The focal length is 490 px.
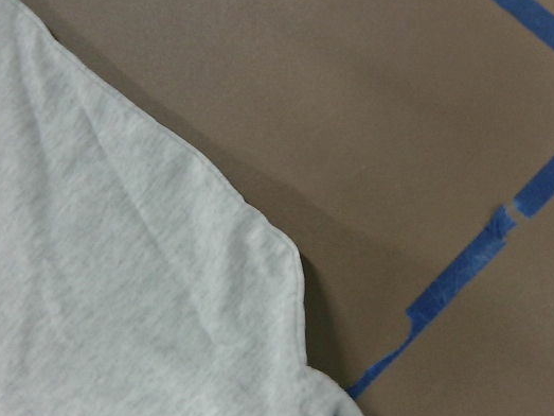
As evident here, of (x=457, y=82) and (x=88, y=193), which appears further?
(x=88, y=193)

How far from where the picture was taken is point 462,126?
19.4 centimetres

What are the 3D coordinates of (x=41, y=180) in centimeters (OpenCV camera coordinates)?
(-10.6, -1.2, 22.2)

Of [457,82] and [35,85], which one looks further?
[35,85]

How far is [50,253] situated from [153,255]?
0.049m

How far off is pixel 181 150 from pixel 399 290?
107 mm

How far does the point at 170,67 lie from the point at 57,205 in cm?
8.0

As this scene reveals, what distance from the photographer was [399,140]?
19.8cm

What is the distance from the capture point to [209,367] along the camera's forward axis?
0.210m

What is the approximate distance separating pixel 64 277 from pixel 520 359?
0.194m

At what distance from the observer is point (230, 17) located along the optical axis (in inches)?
8.19

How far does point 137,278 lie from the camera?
0.215m

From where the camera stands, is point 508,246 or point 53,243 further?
point 53,243

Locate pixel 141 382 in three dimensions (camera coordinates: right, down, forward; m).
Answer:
(-0.058, 0.075, 0.215)

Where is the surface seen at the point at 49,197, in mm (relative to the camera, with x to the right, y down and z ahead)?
(-102, -5, 221)

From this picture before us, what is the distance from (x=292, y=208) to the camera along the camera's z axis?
0.205 m

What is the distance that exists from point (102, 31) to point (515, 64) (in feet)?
0.577

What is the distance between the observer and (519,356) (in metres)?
0.193

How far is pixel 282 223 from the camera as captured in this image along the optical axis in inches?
8.12

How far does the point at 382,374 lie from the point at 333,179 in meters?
0.081

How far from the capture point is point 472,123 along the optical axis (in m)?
0.193
